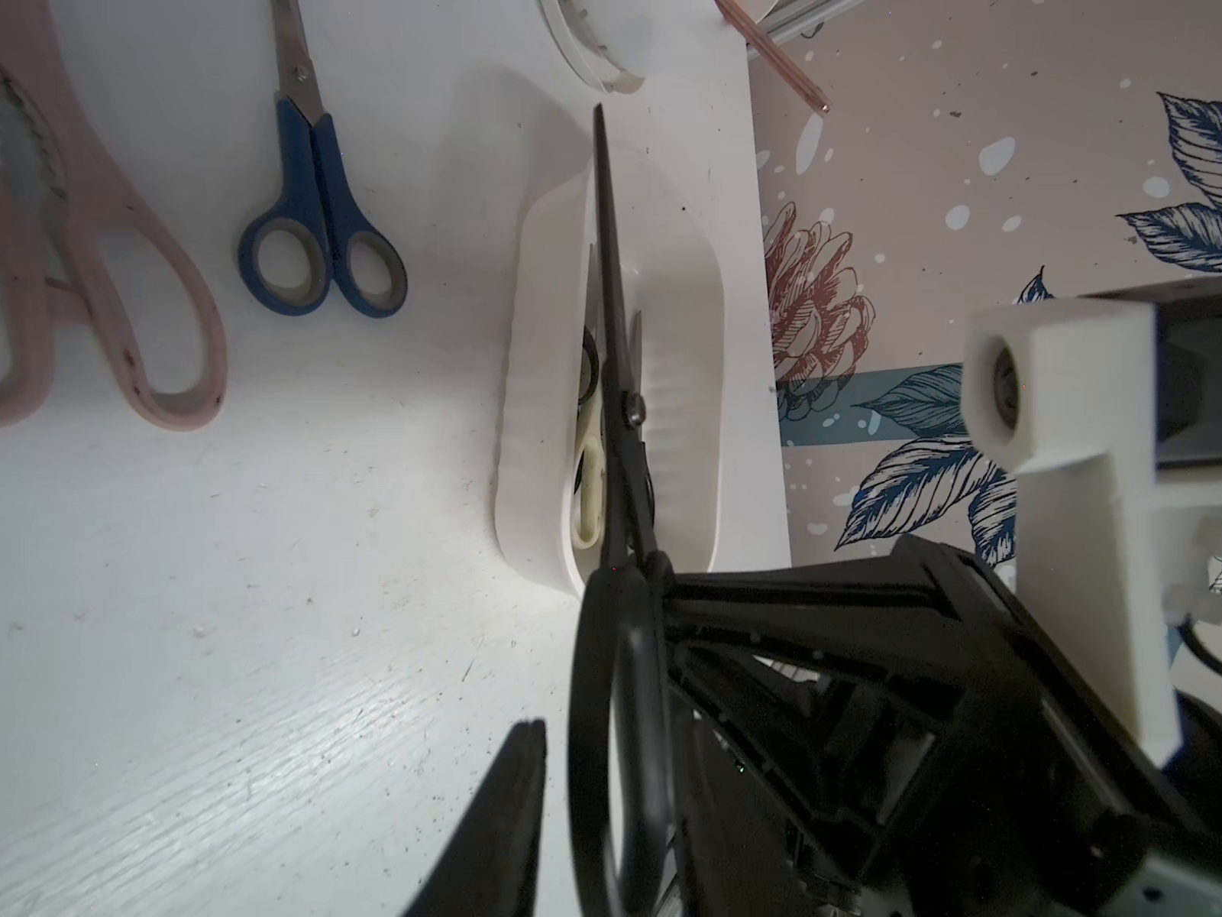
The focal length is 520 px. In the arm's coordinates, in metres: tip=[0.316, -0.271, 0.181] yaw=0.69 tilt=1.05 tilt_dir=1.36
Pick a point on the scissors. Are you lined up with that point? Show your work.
Scissors: pixel (314, 212)
Where the gripper would land if lowered vertically: (254, 622)
Gap right in the picture ≈ 0.008 m
Gap up in the picture ≈ 0.151 m
Picture right, in the arm's axes = (cos(yaw), sin(yaw)) = (cos(0.69), sin(0.69)) = (0.771, 0.637)
Picture up, in the arm's axes = (-sin(yaw), cos(yaw)) = (-0.637, 0.771)
Move = gap right × picture right + gap up × picture up = 0.008 × (0.771, 0.637) + 0.151 × (-0.637, 0.771) = (-0.090, 0.122) m
Target = tip + move = (0.316, -0.271) + (-0.090, 0.122) = (0.226, -0.149) m
Length of the move = √((-0.090)² + 0.122²) = 0.152 m
Lined up (within 0.02 m)? 0.152 ≥ 0.02, so no
